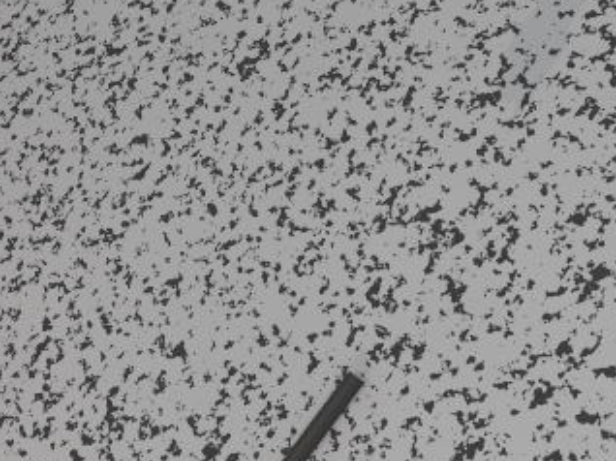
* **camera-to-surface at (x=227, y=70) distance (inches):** 13.8
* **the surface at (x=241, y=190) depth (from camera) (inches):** 13.0
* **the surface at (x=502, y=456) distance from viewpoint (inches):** 10.5
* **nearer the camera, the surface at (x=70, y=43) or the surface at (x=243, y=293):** surface at (x=243, y=293)
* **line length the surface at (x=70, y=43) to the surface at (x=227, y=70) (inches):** 2.7
